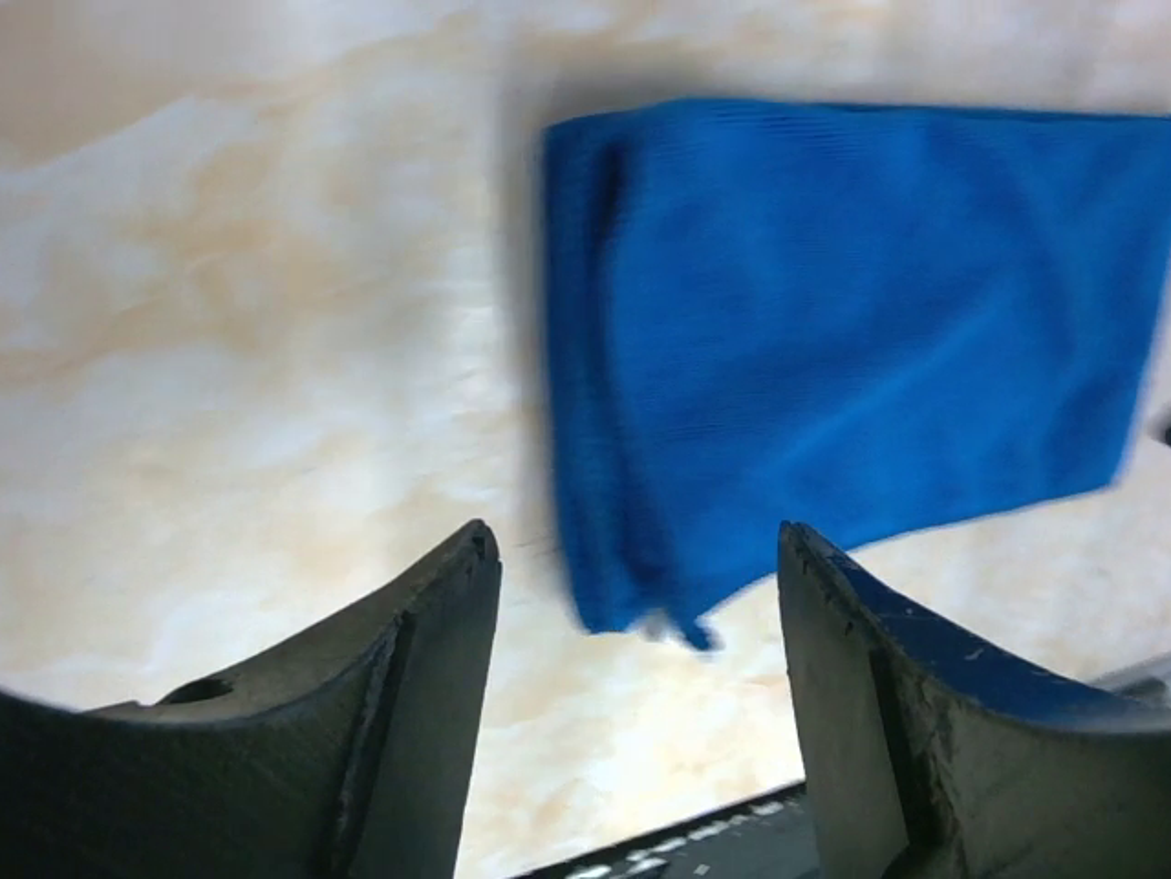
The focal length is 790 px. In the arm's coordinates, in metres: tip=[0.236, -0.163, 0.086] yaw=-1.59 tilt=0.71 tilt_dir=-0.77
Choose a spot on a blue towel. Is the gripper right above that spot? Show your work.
Blue towel: pixel (853, 282)
Going straight down, the gripper lands at: (491, 423)
Error right in the picture ≈ 0.120 m
Error up in the picture ≈ 0.027 m
Picture right, in the arm's axes = (cos(yaw), sin(yaw)) = (cos(-1.59), sin(-1.59)) = (-0.019, -1.000)
Picture up, in the arm's axes = (-sin(yaw), cos(yaw)) = (1.000, -0.019)
Move = error right × picture right + error up × picture up = 0.120 × (-0.019, -1.000) + 0.027 × (1.000, -0.019) = (0.025, -0.121) m
Target = tip + move = (0.236, -0.163) + (0.025, -0.121) = (0.261, -0.284) m
Distance to move = √(0.025² + (-0.121)²) = 0.124 m
Lined up (within 0.02 m)? 0.124 ≥ 0.02, so no
